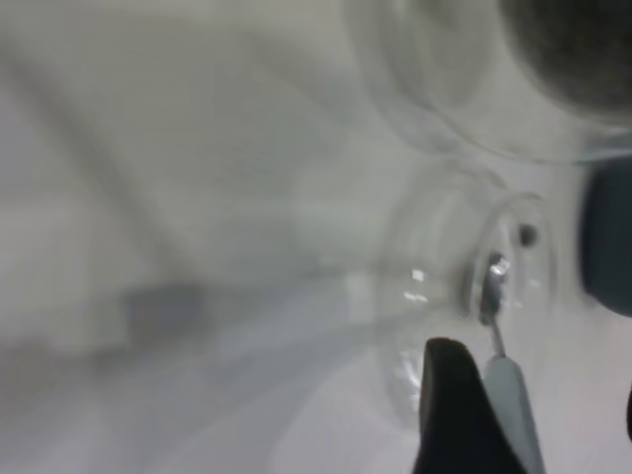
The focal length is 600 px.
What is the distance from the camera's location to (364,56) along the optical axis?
0.166 m

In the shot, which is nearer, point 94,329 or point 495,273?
point 94,329

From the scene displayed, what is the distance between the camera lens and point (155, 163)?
118 millimetres

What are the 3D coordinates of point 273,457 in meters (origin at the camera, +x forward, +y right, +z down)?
(0.152, -0.012, 0.054)

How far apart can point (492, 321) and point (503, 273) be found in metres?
0.021

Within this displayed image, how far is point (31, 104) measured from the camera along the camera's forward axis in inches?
3.89

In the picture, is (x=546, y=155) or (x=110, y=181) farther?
(x=546, y=155)

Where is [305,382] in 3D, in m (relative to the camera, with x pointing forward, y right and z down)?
(0.160, -0.004, 0.037)

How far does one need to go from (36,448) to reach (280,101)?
88 mm

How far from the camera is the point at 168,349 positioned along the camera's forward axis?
0.408 feet

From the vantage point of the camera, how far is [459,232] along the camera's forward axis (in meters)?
0.220

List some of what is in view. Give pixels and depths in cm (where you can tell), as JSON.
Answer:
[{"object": "spoon", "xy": [513, 409]}, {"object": "lid", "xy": [434, 248], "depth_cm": 20.6}]

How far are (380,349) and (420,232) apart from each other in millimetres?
40

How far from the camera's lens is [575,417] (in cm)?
35.7

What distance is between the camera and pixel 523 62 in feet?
0.523

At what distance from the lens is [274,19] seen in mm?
139

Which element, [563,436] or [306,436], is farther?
[563,436]

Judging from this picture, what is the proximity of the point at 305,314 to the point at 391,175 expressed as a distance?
0.053 metres
